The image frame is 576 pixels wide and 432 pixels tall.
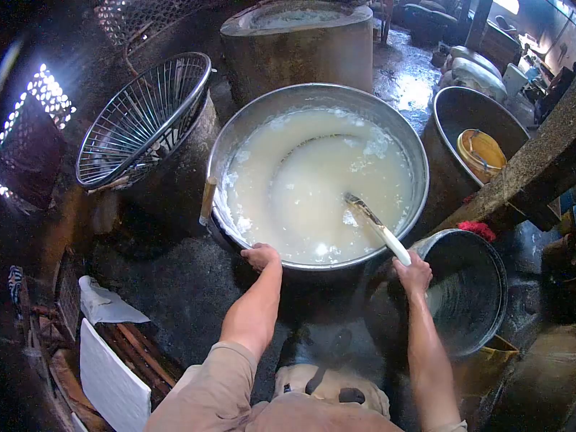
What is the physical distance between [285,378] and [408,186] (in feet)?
2.603

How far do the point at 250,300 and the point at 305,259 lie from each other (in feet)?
1.265

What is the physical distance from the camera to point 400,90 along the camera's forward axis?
72.48 inches

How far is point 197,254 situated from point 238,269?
0.972 feet

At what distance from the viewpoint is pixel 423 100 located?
1.746 metres

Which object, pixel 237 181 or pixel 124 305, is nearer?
pixel 237 181

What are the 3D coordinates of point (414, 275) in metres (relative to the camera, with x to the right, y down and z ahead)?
(0.297, 0.144, 0.455)

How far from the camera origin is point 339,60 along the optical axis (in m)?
1.279

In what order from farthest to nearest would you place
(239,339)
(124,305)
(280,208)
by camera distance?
(124,305) → (280,208) → (239,339)

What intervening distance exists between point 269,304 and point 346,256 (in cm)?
39.4

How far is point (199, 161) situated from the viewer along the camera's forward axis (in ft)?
3.243

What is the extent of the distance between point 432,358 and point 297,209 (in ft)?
2.124

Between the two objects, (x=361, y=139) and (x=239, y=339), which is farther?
(x=361, y=139)

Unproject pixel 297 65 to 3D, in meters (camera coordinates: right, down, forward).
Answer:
(0.032, -0.927, 1.145)

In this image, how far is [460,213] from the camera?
720 mm

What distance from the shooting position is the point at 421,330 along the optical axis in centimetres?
34.7

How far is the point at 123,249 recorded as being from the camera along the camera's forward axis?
1.100 metres

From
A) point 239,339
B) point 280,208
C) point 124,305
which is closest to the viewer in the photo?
point 239,339

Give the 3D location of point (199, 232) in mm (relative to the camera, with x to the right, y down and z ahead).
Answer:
(-593, 108, 1394)

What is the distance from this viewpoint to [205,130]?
94.6 cm

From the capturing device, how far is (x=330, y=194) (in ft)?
2.653

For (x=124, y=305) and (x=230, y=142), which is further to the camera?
(x=124, y=305)

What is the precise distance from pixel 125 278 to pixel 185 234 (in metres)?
0.545
